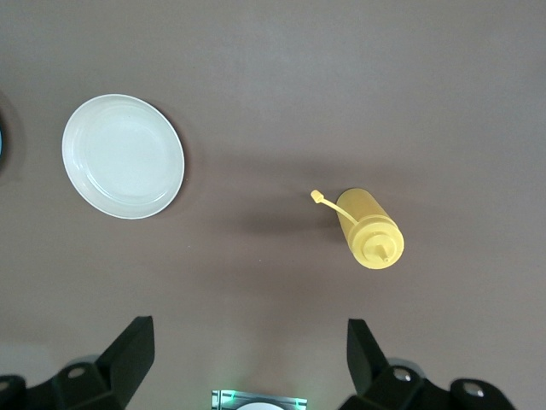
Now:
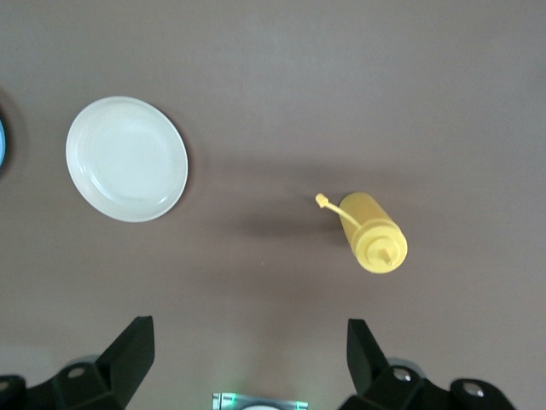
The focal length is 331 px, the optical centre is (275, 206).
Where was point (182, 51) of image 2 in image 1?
[177, 47]
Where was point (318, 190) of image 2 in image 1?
[315, 186]
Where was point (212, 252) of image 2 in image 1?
[209, 249]
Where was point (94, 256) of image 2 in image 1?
[92, 254]
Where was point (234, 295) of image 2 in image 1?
[232, 293]
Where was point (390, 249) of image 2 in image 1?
[386, 245]
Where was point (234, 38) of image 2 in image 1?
[229, 34]
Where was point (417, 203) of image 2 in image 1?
[415, 199]
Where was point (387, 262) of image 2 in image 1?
[384, 258]
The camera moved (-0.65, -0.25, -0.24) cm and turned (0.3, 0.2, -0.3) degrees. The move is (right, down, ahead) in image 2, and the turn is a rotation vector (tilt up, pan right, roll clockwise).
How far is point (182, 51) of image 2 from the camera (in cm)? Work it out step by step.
Match in image 1: (177, 47)
Lens distortion: small
With the camera's turn undone = (177, 47) rotated by (-0.3, -0.2, 0.3) degrees = (177, 48)
Parallax in x = 177 - 182 = -5 px, too small to triangulate
Estimated depth ≈ 49.4 cm
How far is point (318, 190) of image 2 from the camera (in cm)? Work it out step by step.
Match in image 1: (315, 186)
Lens distortion: small
With the camera's turn undone = (315, 186) rotated by (-0.3, -0.2, 0.3) degrees = (314, 188)
Parallax in x = 314 - 318 = -4 px, too small to triangulate
Estimated depth ≈ 54.3 cm
